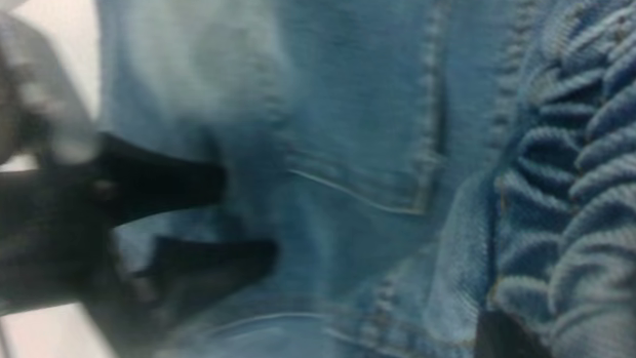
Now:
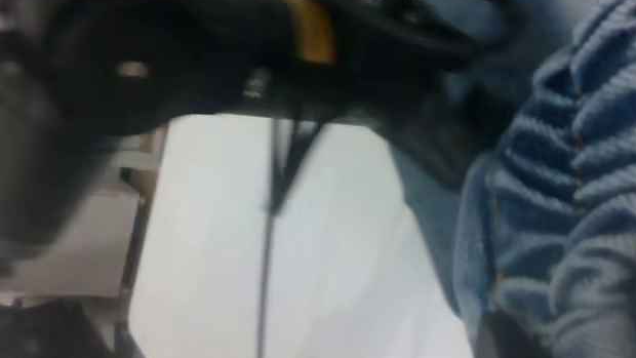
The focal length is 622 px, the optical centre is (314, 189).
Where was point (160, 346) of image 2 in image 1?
out of view
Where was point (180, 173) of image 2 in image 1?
out of view
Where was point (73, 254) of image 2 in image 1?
out of view
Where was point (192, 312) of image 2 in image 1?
out of view
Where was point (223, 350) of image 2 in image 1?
out of view
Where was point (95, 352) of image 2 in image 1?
out of view
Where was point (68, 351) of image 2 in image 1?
out of view
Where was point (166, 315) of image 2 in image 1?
out of view
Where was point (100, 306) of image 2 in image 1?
out of view
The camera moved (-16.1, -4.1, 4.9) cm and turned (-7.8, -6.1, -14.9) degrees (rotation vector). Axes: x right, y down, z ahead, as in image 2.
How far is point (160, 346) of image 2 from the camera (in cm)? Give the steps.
Same point in image 1: out of view, so can't triangulate
Estimated depth ≈ 79.0 cm
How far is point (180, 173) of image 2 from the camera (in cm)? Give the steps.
Same point in image 1: out of view, so can't triangulate
Estimated depth ≈ 79.1 cm
